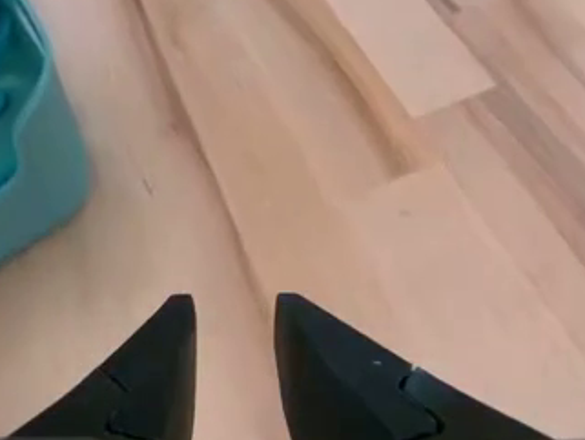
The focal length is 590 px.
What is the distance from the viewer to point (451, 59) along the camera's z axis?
298mm

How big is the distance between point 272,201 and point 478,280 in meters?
0.088

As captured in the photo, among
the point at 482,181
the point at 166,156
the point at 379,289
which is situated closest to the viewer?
the point at 379,289

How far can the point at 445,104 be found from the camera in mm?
284

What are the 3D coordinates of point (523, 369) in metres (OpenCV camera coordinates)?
(0.078, 0.052, 0.221)

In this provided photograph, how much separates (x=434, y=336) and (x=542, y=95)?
125 mm

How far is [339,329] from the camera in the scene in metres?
0.092

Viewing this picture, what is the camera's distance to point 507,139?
0.888 feet

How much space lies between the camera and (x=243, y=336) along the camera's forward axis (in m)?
0.233

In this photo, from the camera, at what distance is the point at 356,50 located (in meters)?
0.307

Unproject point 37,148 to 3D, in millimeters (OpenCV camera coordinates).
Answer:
(-101, -28, 220)

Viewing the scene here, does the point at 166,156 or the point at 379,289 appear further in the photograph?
the point at 166,156

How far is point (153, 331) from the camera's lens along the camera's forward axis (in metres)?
0.085

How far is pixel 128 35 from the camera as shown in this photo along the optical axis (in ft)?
1.089

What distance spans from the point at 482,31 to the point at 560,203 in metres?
0.100

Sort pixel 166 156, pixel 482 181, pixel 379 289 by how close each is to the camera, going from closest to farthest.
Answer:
pixel 379 289
pixel 482 181
pixel 166 156

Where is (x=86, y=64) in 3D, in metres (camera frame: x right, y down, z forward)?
(-0.118, -0.089, 0.323)

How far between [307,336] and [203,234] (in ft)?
0.573

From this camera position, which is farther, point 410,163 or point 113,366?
point 410,163

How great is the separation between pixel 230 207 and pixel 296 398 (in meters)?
0.175

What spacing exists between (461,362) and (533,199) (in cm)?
7.5

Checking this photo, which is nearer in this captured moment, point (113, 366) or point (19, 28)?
point (113, 366)

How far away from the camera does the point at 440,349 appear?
0.741 feet
